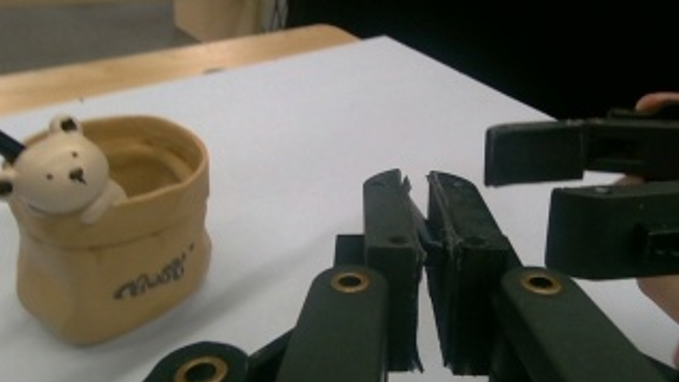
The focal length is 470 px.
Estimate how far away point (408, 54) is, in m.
0.590
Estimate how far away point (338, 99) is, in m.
0.454
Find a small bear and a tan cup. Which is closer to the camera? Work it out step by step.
Small bear: at (56, 178), depth: about 15.0 cm
Tan cup: at (107, 272), depth: about 18.6 cm
Comparison: 15.0 < 18.6
Closer: small bear
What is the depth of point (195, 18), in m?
2.066
